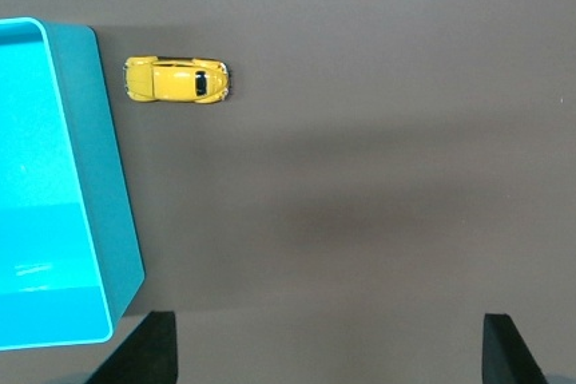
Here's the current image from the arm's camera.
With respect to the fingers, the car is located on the left.
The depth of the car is 51.4 cm.
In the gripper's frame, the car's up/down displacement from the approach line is 7.8 cm up.
